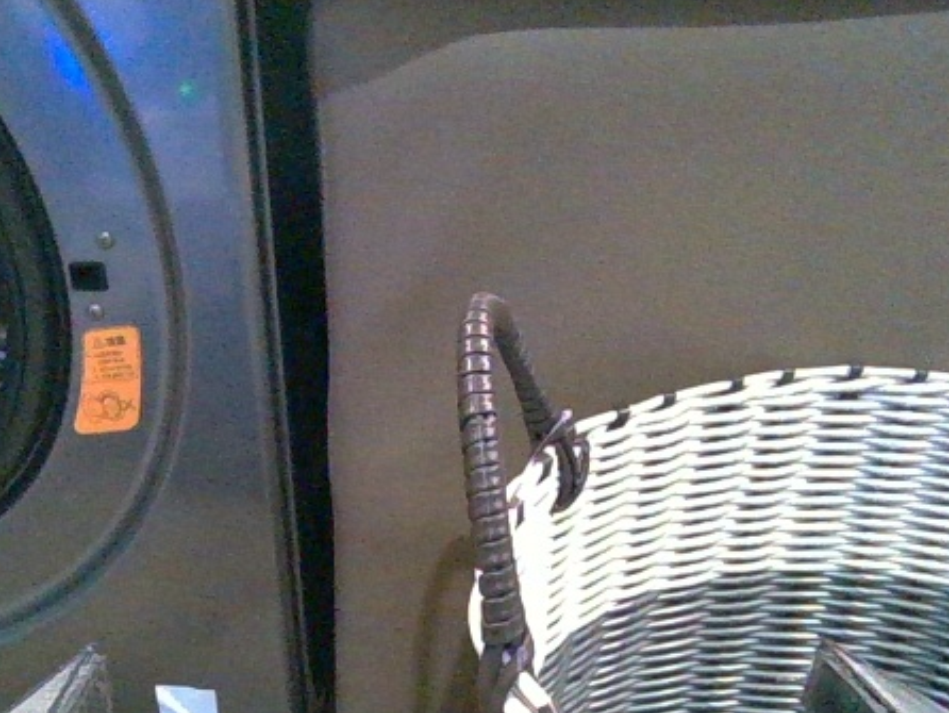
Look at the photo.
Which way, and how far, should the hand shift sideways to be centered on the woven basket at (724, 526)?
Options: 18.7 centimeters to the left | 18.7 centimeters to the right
18.7 centimeters to the right
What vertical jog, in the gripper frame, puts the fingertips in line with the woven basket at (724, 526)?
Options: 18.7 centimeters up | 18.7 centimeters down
18.7 centimeters down
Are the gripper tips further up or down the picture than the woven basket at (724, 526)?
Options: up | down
down
